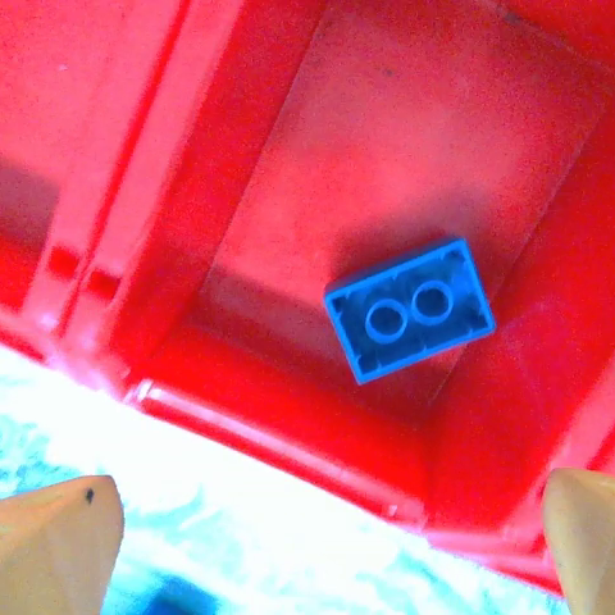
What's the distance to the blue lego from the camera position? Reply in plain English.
The depth is 0.166 metres.
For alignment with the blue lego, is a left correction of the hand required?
Nope.
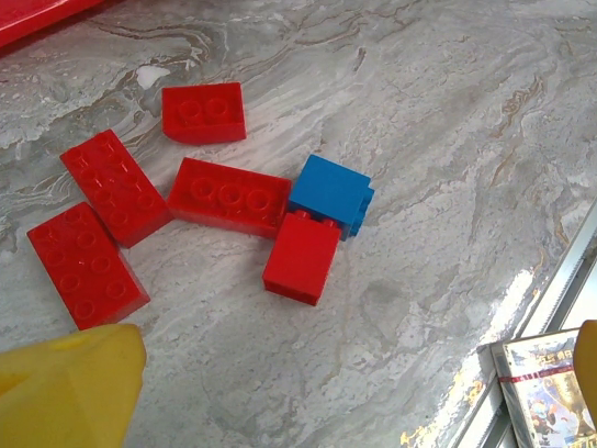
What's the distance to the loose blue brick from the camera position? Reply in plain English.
The depth is 0.243 metres.
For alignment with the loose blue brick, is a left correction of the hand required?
Yep.
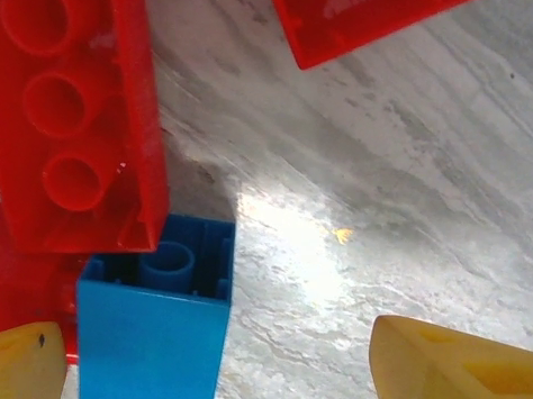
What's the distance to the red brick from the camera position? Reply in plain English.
The depth is 0.080 metres.
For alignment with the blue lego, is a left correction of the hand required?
Yep.
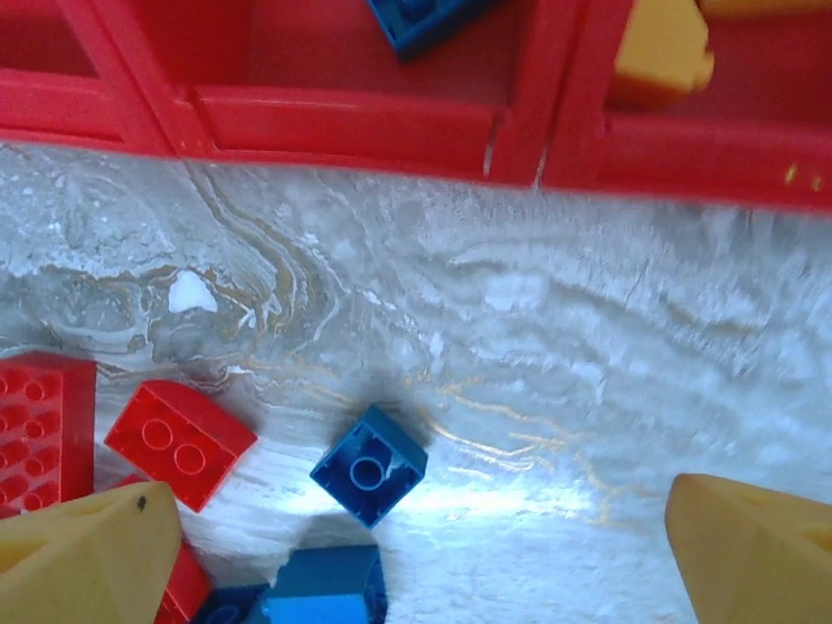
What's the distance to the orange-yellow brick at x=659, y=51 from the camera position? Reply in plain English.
The depth is 0.147 metres.
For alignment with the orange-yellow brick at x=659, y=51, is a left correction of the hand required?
Nope.
